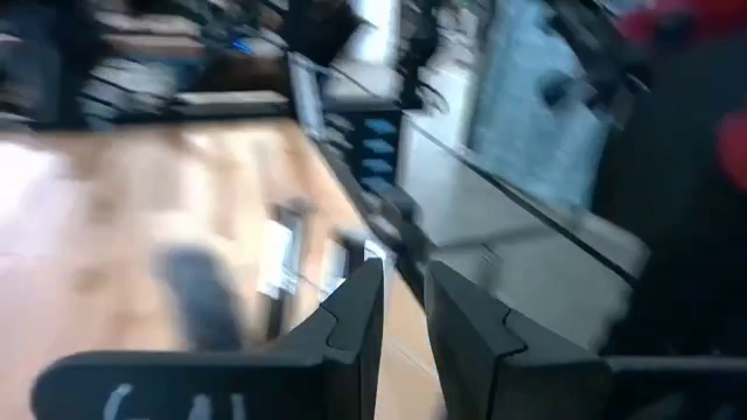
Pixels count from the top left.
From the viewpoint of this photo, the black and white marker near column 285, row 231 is 213mm away.
